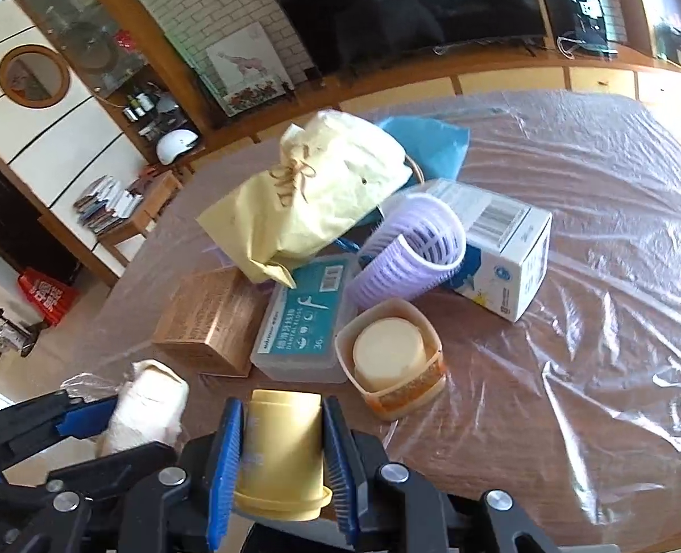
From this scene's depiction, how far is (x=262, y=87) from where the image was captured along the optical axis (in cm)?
158.5

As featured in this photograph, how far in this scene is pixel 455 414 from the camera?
147mm

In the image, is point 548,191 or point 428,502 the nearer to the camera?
point 428,502

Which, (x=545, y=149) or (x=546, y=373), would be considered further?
(x=545, y=149)

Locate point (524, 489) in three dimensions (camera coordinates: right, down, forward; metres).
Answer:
(0.083, 0.084, 0.113)

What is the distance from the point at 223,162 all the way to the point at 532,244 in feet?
1.513

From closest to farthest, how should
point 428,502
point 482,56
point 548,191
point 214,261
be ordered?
point 428,502
point 548,191
point 214,261
point 482,56

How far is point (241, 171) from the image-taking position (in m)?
0.426

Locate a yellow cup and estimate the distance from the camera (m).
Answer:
(281, 450), 0.093 m

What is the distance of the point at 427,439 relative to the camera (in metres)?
0.144

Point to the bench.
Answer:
(613, 342)

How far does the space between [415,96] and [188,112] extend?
1.202 m

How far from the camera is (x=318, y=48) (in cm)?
135.8

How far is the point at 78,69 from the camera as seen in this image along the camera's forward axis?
4.557 feet

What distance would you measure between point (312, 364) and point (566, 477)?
5.19 inches

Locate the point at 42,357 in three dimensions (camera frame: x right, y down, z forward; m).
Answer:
(-2.348, 0.570, 1.973)

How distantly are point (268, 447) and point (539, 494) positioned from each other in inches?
4.56

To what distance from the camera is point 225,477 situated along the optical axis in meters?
0.073

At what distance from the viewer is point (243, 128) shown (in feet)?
5.176
